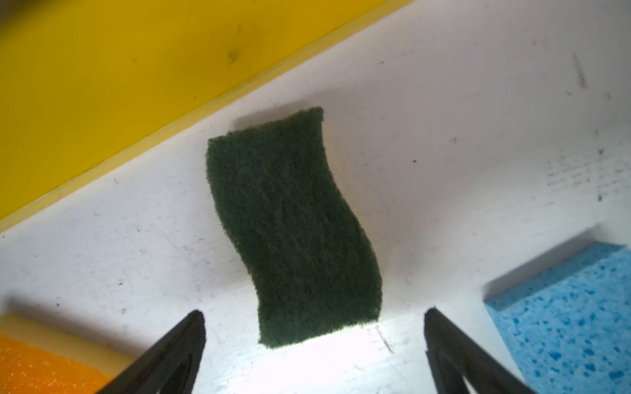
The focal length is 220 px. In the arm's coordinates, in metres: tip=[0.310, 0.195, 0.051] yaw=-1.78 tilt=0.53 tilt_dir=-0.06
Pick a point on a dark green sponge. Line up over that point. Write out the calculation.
Dark green sponge: pixel (299, 238)
Going straight down, the gripper lands at: (315, 300)
Gap right in the picture ≈ -0.008 m
Gap up in the picture ≈ 0.030 m
Picture right, in the arm's axes = (cos(yaw), sin(yaw)) = (cos(-1.78), sin(-1.78)) = (-0.208, -0.978)
Picture up, in the arm's axes = (-sin(yaw), cos(yaw)) = (0.978, -0.208)
Move = gap right × picture right + gap up × picture up = -0.008 × (-0.208, -0.978) + 0.030 × (0.978, -0.208) = (0.031, 0.002) m
New position = tip + move = (0.310, 0.195) + (0.031, 0.002) = (0.341, 0.197) m
Distance to move = √(0.031² + 0.002²) = 0.031 m
Already lined up (within 0.02 m)? 0.031 ≥ 0.02, so no
